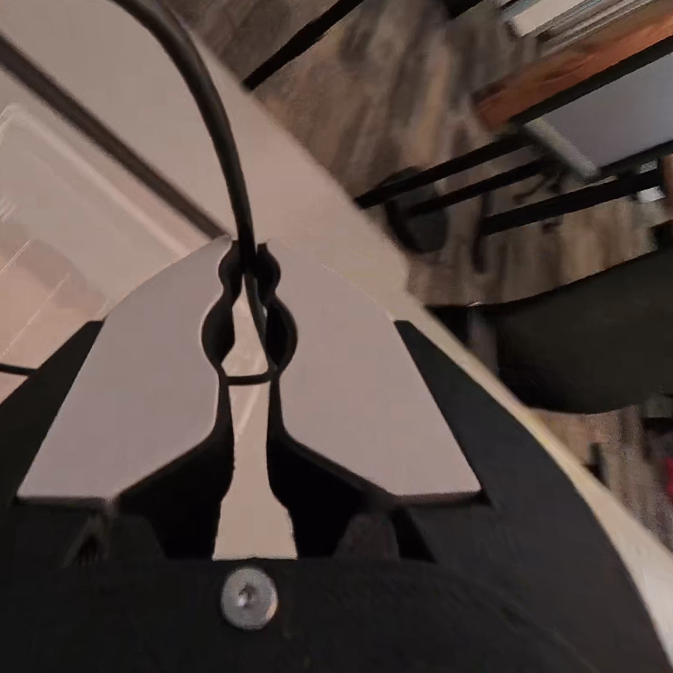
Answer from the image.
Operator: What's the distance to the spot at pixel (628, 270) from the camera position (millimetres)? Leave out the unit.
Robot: 983
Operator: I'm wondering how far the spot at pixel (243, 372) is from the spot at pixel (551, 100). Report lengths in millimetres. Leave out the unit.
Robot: 513
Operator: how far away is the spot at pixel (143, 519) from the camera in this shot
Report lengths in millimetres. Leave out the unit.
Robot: 62
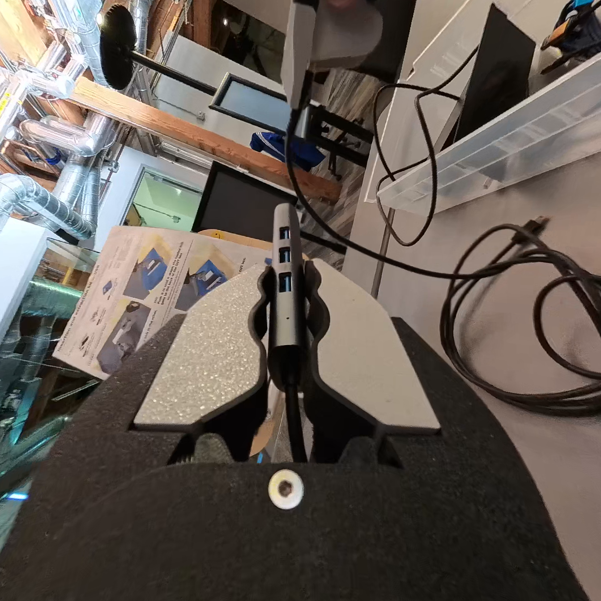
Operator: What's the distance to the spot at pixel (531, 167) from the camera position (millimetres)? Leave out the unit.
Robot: 292
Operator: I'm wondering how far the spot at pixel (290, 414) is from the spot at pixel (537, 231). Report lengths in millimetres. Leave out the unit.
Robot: 317
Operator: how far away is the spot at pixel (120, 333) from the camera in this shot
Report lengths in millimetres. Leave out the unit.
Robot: 495
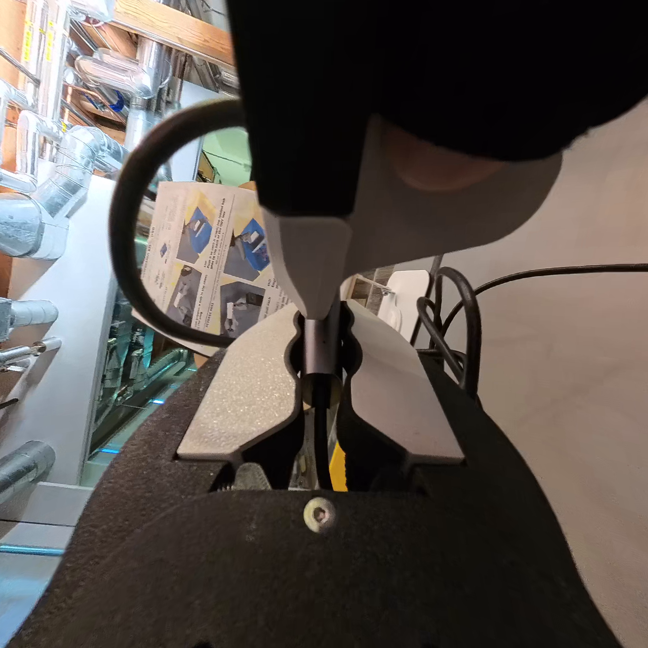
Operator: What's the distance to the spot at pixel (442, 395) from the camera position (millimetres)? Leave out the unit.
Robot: 79
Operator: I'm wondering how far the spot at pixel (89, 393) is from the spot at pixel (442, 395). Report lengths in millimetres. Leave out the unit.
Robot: 3407
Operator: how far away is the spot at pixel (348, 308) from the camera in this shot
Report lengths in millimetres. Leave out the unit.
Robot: 118
